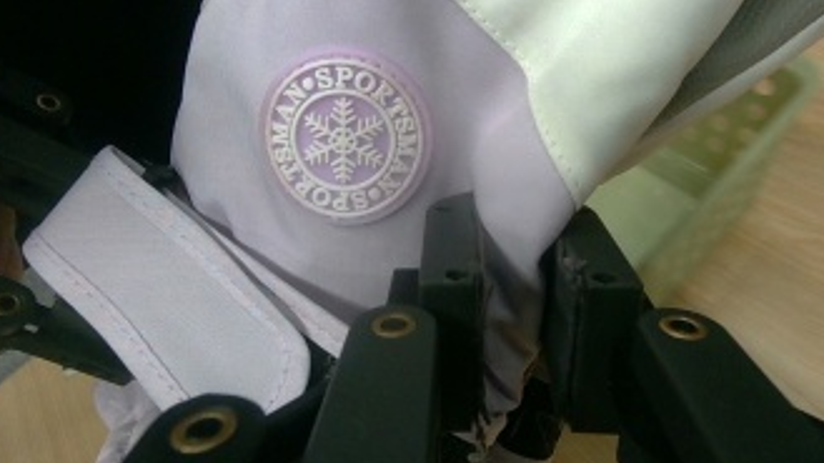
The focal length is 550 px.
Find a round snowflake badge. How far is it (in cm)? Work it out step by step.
Location: (344, 111)
Opposite edges: (345, 56), (345, 218)
Size in the image = 218 - 56 = 162 px
Physical size: about 2.5 cm
Depth = focal length * physical size / size in the image = 550 * 2.5 / 162 = 8.5 cm
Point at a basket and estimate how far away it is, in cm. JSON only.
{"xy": [669, 186], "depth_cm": 30.0}
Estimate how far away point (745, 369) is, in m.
0.06
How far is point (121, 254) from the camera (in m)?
0.11
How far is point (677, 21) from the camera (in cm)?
7.6
